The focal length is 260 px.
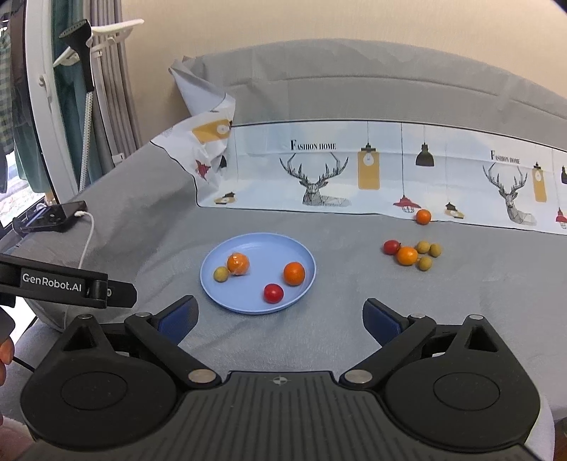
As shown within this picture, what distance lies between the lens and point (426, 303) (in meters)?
0.38

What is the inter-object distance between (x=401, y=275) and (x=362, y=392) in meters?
0.43

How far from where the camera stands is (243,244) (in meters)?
0.52

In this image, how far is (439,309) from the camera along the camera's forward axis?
36.3 cm

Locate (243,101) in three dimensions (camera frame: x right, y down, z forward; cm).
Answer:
(-10.8, -39.0, 69.1)

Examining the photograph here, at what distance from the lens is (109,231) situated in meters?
0.38

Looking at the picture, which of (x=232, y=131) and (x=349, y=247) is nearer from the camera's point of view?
(x=349, y=247)

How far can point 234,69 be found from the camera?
2.166 ft

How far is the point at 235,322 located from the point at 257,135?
1.781ft

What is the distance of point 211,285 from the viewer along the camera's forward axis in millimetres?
433

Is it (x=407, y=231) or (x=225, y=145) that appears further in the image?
(x=225, y=145)

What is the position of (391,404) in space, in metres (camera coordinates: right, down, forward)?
(0.024, 0.036, 0.046)

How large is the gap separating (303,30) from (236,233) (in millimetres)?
690

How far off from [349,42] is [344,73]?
0.11 meters

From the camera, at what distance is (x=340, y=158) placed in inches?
27.49

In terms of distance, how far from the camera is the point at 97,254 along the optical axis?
0.35 m
